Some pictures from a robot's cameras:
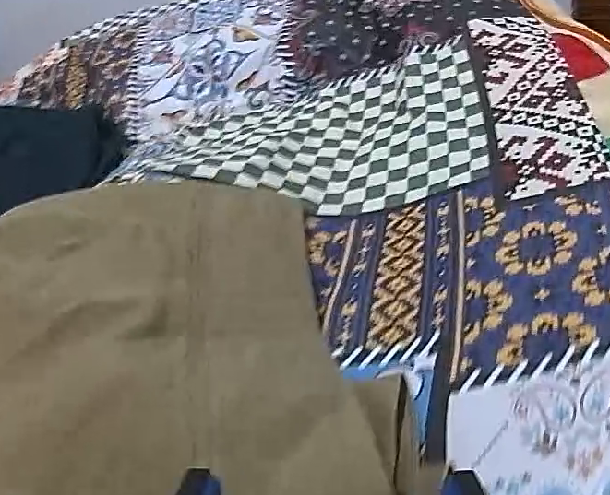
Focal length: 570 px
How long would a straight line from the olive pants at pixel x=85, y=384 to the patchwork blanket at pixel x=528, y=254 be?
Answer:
8.4 in
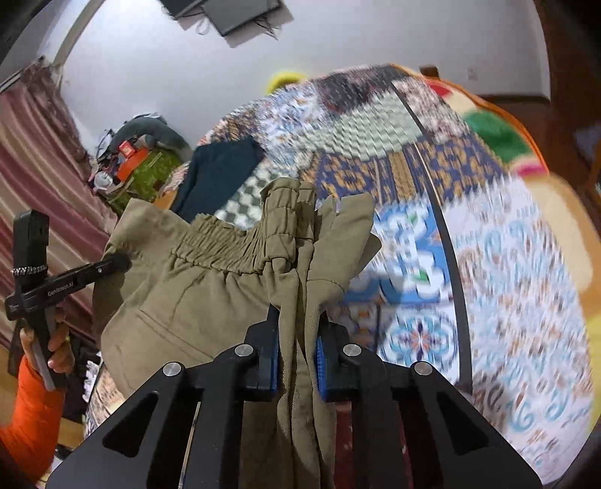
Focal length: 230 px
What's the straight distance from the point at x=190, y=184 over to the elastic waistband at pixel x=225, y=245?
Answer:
15.8 in
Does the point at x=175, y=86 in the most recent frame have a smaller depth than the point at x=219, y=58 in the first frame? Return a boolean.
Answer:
false
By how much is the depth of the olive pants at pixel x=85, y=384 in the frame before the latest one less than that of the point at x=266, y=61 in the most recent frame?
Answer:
33.3 in
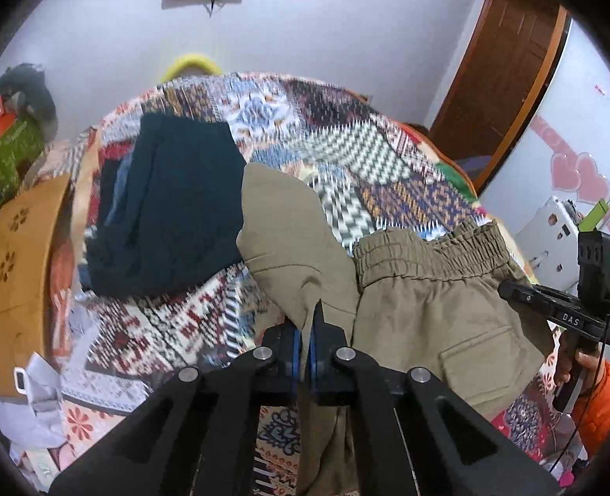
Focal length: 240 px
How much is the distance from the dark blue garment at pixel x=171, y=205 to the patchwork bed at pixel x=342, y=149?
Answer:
14.6 in
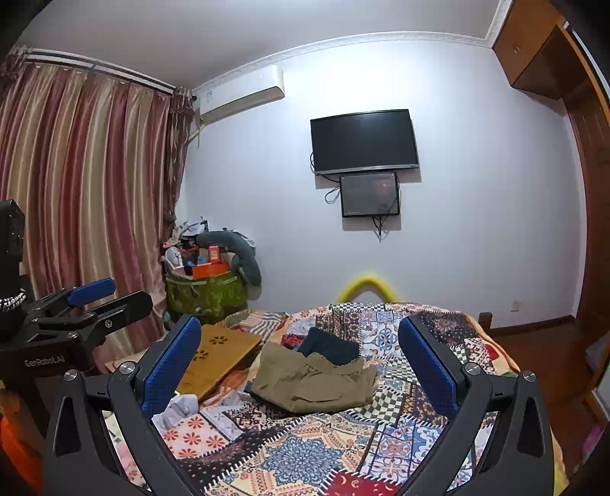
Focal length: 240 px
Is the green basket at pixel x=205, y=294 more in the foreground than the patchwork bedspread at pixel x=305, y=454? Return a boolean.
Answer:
false
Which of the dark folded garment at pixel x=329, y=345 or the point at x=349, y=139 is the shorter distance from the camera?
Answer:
the dark folded garment at pixel x=329, y=345
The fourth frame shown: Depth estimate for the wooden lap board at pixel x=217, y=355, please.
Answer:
31.7 in
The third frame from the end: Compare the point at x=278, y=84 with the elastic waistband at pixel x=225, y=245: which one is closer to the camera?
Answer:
the elastic waistband at pixel x=225, y=245
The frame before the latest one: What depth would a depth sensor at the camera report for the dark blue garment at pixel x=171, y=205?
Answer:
11.1 in
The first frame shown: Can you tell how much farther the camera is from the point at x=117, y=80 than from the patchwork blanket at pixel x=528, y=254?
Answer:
15.2 in
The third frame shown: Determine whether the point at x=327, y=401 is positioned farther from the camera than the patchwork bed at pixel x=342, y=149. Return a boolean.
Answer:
false
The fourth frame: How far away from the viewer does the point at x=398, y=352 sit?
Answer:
27.2 in
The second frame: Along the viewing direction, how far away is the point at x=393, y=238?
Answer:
8.9 in
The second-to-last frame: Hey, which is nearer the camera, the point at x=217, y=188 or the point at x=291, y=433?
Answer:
the point at x=291, y=433
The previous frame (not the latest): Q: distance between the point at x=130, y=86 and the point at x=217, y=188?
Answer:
47.7 in
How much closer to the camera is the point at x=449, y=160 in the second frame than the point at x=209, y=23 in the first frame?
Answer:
17.5 in
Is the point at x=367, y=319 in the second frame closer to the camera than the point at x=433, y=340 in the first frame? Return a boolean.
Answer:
true
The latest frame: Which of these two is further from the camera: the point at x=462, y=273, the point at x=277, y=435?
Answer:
the point at x=462, y=273
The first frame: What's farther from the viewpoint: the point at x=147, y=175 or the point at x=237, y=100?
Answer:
the point at x=237, y=100
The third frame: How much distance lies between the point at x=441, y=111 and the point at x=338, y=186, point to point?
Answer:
89.0 in
